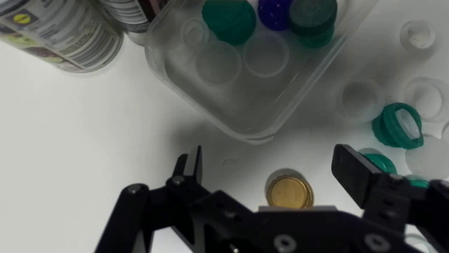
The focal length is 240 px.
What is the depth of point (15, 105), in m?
0.21
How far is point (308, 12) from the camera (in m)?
0.20
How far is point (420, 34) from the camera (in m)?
0.23
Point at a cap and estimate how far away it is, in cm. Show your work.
Position in the image: (290, 192)
Edge pixels: (267, 190), (313, 192)
Span in the image = sqrt((313 - 267)^2 + (192 - 190)^2) = 46 px
Real span: about 4.1 cm
Distance = focal length * real span / span in the image = 240 * 4.1 / 46 = 21.4 cm
